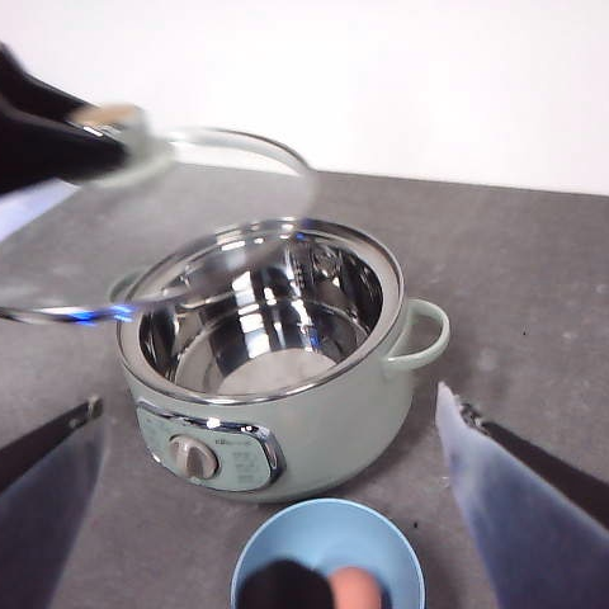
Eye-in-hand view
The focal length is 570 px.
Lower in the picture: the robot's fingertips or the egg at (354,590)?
the egg at (354,590)
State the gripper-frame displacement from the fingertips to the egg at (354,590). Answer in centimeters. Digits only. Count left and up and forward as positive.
-5.0, -23.3, 16.1
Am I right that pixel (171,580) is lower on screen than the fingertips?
yes
